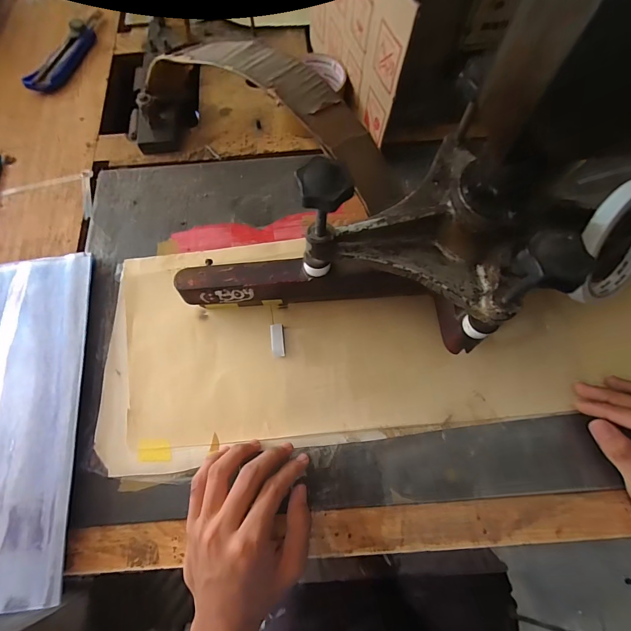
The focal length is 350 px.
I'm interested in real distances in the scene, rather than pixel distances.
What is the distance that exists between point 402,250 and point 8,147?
1.786 ft

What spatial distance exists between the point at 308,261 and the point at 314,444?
16.1 centimetres

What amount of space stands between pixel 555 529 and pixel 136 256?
479mm

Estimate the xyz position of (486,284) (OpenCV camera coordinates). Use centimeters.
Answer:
(12.0, -2.0, 25.5)

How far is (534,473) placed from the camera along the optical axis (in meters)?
0.305

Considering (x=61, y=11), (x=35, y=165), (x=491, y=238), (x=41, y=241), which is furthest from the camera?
(x=61, y=11)

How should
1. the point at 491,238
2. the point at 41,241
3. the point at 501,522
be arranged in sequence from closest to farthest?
the point at 491,238 < the point at 501,522 < the point at 41,241

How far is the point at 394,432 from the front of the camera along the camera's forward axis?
0.311 meters

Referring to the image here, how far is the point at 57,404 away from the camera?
296mm

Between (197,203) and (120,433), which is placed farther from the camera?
(197,203)

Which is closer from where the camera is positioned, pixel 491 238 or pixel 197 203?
pixel 491 238

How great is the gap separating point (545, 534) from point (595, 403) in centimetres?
11.9

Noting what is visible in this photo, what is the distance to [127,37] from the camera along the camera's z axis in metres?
0.559

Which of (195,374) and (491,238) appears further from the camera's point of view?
(195,374)

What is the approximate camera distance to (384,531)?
28.2 cm

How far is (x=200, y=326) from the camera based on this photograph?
0.346 metres

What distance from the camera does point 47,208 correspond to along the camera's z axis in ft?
1.366

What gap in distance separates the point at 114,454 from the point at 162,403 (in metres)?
0.060

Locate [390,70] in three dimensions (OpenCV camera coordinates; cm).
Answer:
(6.9, -23.0, 34.8)

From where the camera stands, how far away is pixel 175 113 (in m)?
0.449

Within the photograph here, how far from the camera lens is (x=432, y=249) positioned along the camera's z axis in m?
0.270

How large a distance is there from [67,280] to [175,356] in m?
0.141

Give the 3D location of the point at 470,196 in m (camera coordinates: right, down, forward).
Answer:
(0.099, -0.075, 0.235)
